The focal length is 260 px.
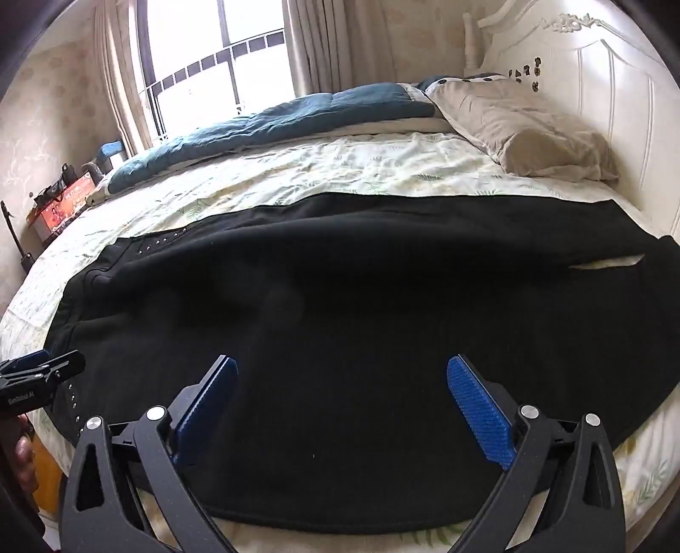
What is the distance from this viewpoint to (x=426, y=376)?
5.09 inches

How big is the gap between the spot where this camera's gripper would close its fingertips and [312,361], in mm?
28

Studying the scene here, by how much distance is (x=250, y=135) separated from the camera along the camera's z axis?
25.73 inches

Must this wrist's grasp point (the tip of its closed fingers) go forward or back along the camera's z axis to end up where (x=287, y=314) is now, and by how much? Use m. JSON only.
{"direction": "forward", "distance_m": 0.047}

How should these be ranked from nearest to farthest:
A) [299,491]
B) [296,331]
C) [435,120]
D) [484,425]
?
[484,425], [299,491], [296,331], [435,120]

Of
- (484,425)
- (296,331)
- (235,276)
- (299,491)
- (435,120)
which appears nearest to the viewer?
(484,425)

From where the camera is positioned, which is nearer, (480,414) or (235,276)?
(480,414)

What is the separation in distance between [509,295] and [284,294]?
16.5 centimetres

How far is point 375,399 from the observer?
0.405ft

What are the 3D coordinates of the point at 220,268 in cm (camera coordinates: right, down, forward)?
(-10.3, -1.3, 20.0)

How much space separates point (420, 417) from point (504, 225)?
8.41 inches

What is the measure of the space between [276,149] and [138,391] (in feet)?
2.257

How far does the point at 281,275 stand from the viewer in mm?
197

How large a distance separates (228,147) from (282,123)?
0.189 metres

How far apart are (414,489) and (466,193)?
33.0 cm

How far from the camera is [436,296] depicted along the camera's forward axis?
172 mm

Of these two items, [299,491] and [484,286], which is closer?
[299,491]

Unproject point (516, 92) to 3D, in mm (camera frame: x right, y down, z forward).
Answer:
(498, -552, 471)

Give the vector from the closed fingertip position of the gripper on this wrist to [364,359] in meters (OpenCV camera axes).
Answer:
(0.010, 0.006, 0.014)

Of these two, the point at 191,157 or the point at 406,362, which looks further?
the point at 191,157

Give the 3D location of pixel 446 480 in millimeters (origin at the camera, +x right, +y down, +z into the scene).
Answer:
(46, 89, 87)

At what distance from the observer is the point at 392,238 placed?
0.190 metres

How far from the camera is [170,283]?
202 millimetres

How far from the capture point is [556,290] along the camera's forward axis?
0.499 ft

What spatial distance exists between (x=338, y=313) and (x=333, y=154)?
0.505 m

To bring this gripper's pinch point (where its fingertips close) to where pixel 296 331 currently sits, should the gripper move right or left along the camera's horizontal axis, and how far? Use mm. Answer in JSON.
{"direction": "left", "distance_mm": 33}

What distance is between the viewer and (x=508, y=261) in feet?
0.586
